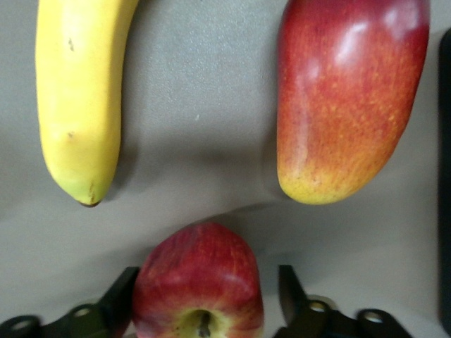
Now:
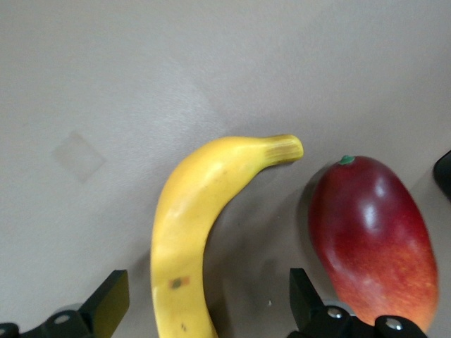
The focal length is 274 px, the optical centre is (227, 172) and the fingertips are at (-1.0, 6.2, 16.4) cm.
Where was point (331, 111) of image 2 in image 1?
out of view
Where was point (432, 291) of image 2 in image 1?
[390, 130]
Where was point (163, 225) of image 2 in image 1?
out of view
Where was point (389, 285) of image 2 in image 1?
[348, 90]
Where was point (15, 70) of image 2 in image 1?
out of view
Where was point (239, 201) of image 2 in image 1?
out of view
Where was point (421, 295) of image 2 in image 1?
[377, 126]
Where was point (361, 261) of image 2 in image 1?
[330, 43]
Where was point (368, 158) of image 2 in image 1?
out of view
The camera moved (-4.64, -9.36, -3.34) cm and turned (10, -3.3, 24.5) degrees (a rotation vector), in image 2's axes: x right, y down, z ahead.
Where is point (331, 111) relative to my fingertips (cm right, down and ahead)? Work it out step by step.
Same point in image 1: out of view, so can't triangulate
Depth: about 19.4 cm
Right of the camera = (x - centre x) * depth / focal length = (331 - 227) * 19.4 / 274 = 7.4 cm
Down from the camera = (y - centre y) * depth / focal length = (111 - 172) * 19.4 / 274 = -4.3 cm
From the fingertips = (right, down, depth) - fingertips = (7.4, -4.3, 19.4) - (-1.0, 6.2, 16.4) = (8.4, -10.5, 3.0) cm
Between the fingers? no
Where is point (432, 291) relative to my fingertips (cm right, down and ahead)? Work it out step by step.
Same point in image 1: (390, 130)
Lens distortion: small
Corrected for the turn = (390, 130) rotated by (-10, 3.3, -24.5) degrees = (383, 109)
Disparity in y = 109 - 291 = -182 px
Pixels from centre = 109 - 172 = -63 px
Depth = (focal length * move down - pixels from centre * move ahead) / disparity = (274 * (-9.36) - (-63) * (-3.34)) / (-182) = (-2564.64 - 210.42) / (-182) = -2775.06 / (-182) = 15.2 cm
Right of the camera: about 11.5 cm
Down from the camera: about 6.7 cm
From the fingertips = (right, down, depth) - fingertips = (11.5, 6.7, 15.2) - (-1.0, 6.2, 16.4) = (12.5, 0.5, -1.2) cm
Between the fingers? no
